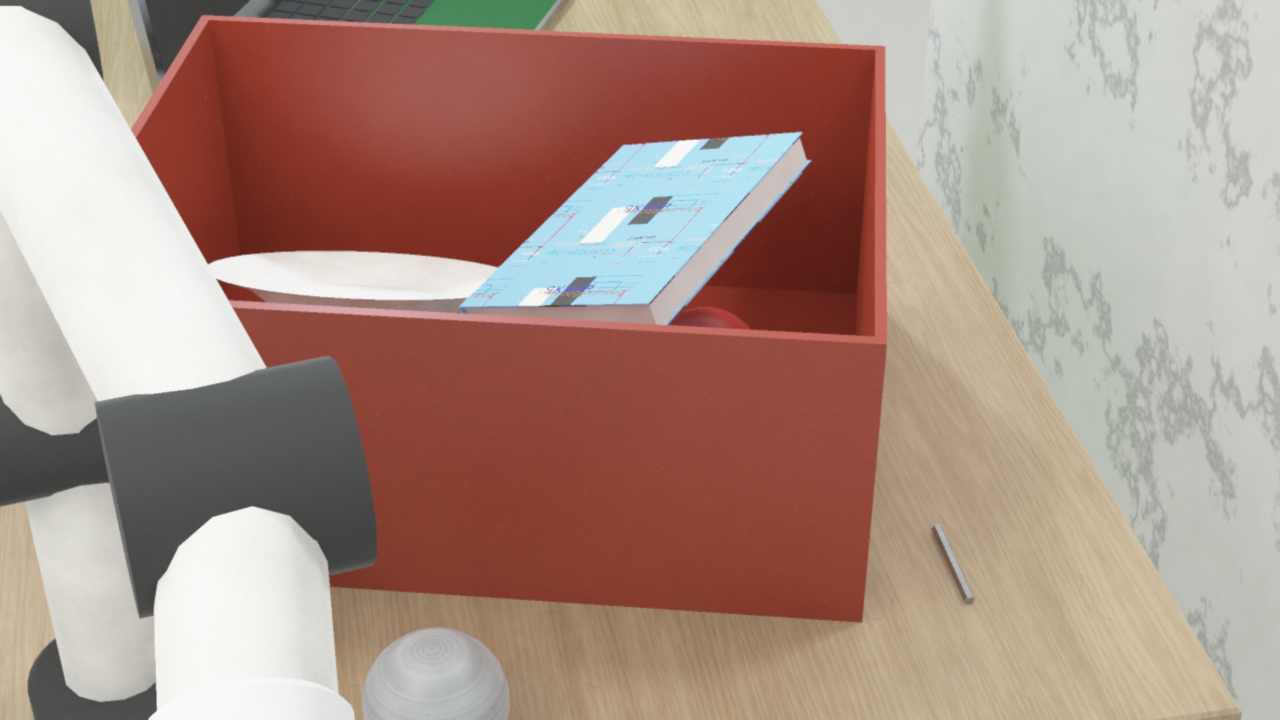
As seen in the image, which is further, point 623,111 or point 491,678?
point 623,111

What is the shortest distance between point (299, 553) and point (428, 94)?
0.679 metres

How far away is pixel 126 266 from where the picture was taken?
0.586m

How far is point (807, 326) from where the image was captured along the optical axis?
1213mm

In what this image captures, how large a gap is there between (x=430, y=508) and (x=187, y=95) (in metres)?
0.313

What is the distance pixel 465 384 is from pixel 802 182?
1.100ft

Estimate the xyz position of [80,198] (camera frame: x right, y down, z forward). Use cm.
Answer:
(-16.7, -4.8, 60.0)

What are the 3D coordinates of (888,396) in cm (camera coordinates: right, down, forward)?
(14.4, 2.1, 116.0)

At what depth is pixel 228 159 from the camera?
123.0 centimetres

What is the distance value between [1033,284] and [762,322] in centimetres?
59.7

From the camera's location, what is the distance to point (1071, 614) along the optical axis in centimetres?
101.0

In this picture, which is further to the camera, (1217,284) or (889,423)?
(1217,284)

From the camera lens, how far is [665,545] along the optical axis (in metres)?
0.988

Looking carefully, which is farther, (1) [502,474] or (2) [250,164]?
(2) [250,164]

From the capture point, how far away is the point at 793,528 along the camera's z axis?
97.4 centimetres

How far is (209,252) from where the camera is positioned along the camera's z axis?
3.949 feet

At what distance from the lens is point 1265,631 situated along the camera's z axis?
1.371 metres

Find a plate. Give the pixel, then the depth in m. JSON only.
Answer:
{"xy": [356, 279], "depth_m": 1.159}
